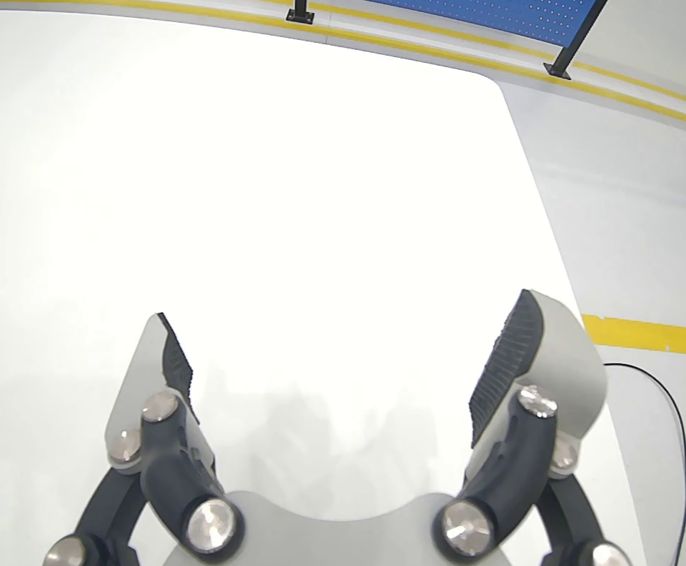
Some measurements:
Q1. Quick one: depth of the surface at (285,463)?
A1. Its depth is about 17.3 centimeters.

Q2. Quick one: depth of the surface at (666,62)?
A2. Its depth is about 171.2 centimeters.

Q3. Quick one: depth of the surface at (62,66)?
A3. Its depth is about 33.2 centimeters.

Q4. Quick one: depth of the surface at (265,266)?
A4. Its depth is about 23.4 centimeters.

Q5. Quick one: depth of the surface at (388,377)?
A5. Its depth is about 20.2 centimeters.

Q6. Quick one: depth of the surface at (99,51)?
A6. Its depth is about 35.3 centimeters.

